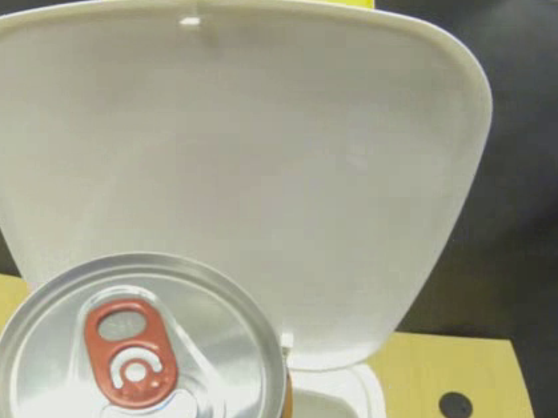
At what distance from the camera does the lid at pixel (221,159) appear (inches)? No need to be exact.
I'd estimate 6 inches.
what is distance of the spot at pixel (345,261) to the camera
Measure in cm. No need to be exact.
The depth is 17 centimetres.
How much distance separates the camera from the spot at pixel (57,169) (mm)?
Maybe 141 millimetres.
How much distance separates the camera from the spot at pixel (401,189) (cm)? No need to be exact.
I'd say 15 centimetres.
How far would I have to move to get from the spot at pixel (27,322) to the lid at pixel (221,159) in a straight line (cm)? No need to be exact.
It's about 8 centimetres.
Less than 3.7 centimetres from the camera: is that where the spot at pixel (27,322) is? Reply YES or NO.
NO
